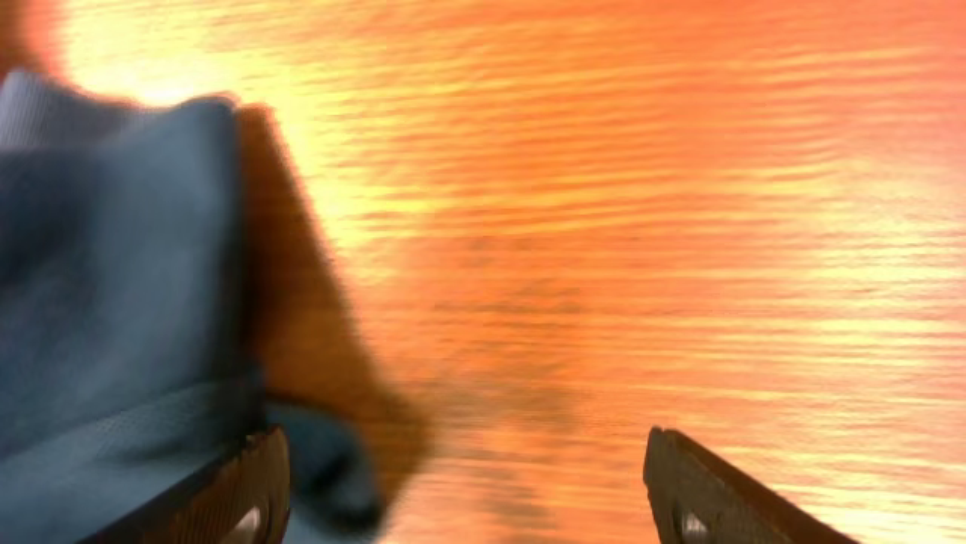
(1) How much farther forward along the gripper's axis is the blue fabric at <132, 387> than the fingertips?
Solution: around 2.6 centimeters
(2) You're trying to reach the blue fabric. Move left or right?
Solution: left
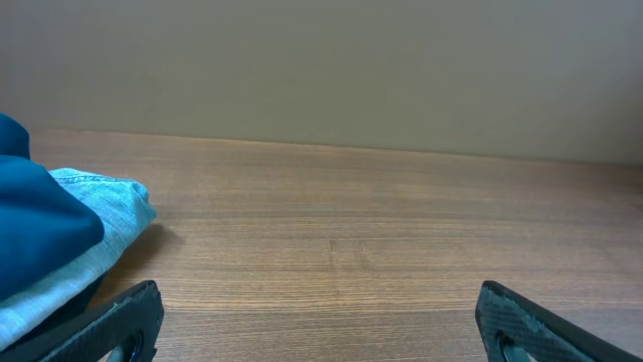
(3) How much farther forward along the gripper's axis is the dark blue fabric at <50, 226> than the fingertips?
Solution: around 11.7 centimeters
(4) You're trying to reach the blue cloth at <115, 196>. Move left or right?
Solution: left
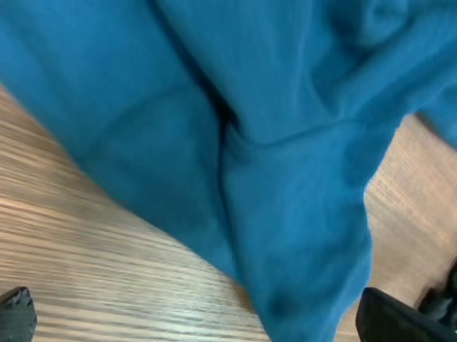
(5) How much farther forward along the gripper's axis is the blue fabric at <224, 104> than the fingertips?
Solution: around 8.4 centimeters
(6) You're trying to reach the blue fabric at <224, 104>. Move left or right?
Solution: right
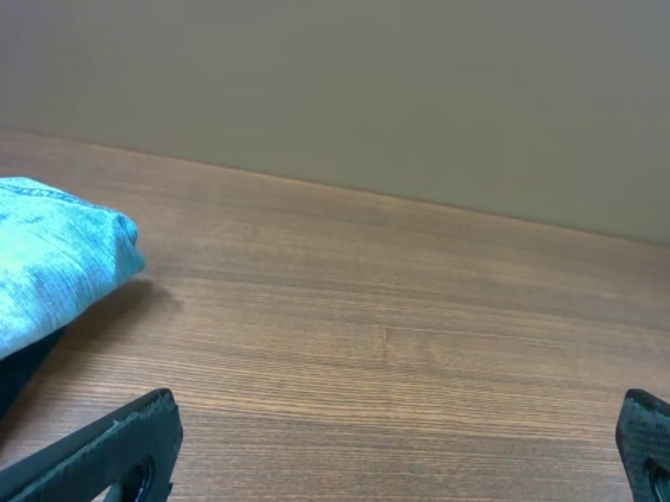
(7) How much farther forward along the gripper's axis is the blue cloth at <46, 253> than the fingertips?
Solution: around 17.1 centimeters
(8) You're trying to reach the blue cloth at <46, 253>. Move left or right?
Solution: left
